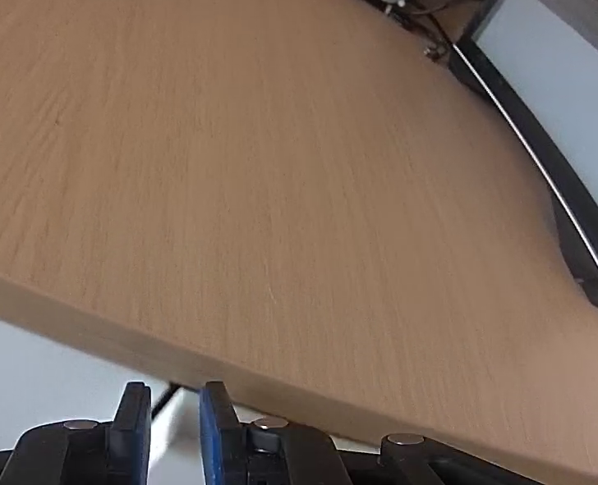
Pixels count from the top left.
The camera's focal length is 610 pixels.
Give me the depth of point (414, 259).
10.2 in

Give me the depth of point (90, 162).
7.4 in

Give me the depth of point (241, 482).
4.0 in

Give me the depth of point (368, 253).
9.6 in

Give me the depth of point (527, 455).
8.5 in

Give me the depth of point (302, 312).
7.8 in

